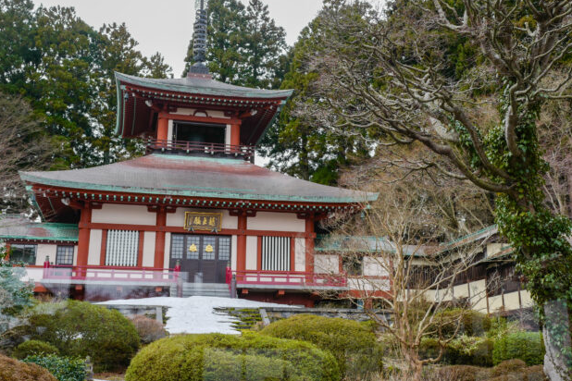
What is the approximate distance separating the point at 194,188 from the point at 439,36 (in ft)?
35.6

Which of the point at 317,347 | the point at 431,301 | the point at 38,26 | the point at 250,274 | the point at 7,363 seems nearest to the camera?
the point at 7,363

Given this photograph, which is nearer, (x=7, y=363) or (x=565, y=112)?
(x=7, y=363)

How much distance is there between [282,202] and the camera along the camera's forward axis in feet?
57.4

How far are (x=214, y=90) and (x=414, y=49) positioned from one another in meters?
13.8

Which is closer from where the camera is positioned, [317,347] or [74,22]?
[317,347]

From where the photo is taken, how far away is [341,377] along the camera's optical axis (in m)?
8.87

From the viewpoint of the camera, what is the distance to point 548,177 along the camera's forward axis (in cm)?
1660

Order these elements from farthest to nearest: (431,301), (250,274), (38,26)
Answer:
(38,26) > (250,274) > (431,301)

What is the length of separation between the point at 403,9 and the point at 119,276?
37.6 ft

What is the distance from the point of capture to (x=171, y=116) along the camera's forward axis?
21.1 metres

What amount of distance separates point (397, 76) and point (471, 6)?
1193 millimetres

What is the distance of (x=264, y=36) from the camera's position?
26.8 meters

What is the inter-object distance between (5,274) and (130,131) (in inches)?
601

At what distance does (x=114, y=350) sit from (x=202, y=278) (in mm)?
6709

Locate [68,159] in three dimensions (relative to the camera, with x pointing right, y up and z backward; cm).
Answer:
(-899, 131, -2540)

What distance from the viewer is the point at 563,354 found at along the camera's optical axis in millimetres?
6303

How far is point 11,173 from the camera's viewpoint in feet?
57.5

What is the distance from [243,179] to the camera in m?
19.4

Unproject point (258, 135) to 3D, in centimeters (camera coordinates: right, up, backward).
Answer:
(-104, 214, -2331)

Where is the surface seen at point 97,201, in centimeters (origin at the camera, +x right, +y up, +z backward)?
(-526, -28, -1720)

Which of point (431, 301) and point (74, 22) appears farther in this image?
point (74, 22)

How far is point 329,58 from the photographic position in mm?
7810
